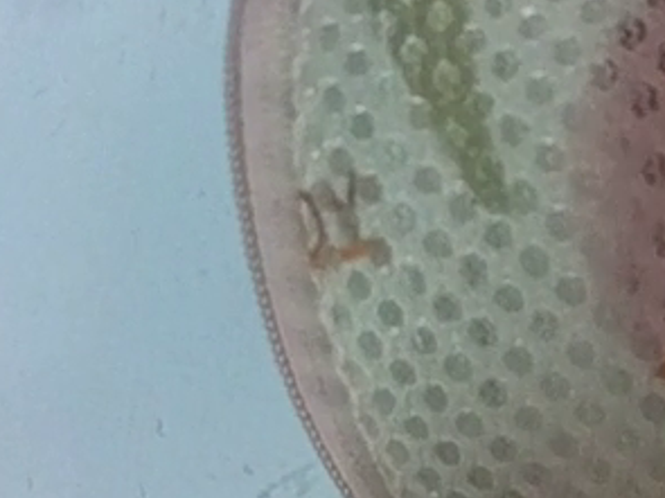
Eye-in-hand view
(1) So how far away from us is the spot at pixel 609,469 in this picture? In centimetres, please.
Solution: 7.0 centimetres.
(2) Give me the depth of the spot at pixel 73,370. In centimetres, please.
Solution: 22.6 centimetres.
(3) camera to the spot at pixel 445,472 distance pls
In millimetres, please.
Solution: 77 millimetres.
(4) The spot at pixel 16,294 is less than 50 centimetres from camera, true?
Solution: Yes.
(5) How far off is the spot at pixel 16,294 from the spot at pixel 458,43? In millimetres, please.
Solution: 208 millimetres.
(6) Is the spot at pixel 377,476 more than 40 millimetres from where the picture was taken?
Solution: Yes.
